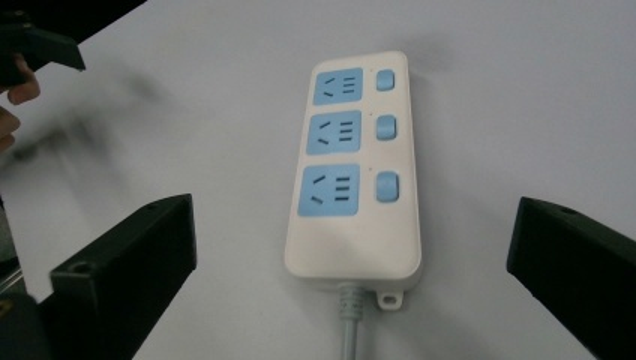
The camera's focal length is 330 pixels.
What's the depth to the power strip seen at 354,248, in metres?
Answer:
0.165m.
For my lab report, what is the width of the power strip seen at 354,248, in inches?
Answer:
2.7in.
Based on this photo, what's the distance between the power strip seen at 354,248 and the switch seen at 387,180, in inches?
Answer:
1.7in.
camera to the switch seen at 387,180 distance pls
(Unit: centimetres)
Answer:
18.0cm.
